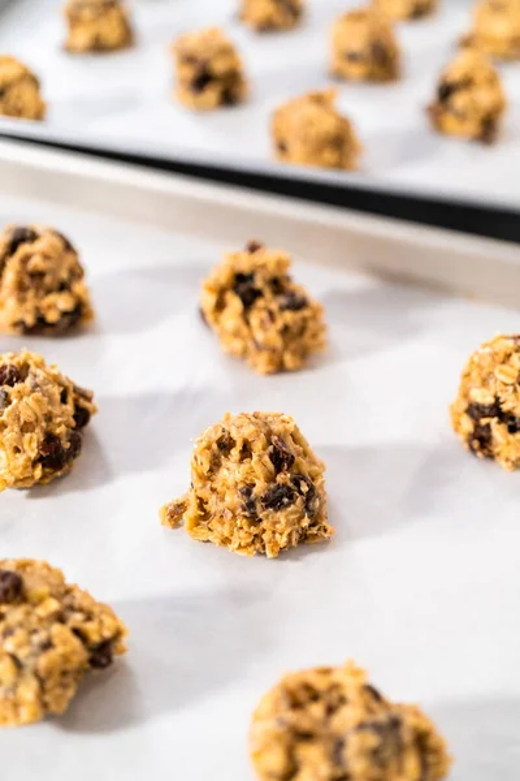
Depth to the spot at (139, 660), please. 37.5 centimeters
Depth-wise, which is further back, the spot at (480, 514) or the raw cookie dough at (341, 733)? the spot at (480, 514)
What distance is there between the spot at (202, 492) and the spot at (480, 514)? 7.8 centimeters
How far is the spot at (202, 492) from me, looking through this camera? 40.0 centimeters
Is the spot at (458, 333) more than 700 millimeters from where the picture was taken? no
